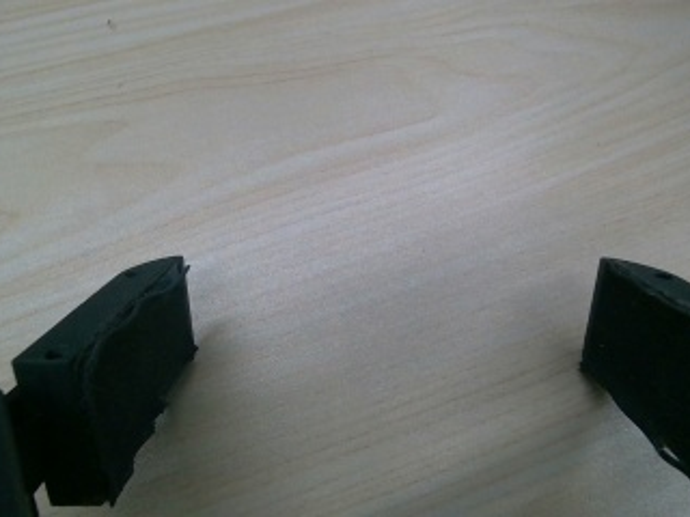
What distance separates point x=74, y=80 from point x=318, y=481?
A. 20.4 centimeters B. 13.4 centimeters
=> B
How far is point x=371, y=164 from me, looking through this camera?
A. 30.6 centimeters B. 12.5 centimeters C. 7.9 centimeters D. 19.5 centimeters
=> B
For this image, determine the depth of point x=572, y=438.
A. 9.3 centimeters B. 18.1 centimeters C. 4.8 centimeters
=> A
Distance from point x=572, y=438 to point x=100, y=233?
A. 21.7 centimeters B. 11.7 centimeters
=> B
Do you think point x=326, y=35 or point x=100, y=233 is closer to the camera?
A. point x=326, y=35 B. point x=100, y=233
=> B
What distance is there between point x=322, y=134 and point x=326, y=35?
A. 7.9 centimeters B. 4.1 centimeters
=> B
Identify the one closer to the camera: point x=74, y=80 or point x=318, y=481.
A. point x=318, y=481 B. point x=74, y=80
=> A
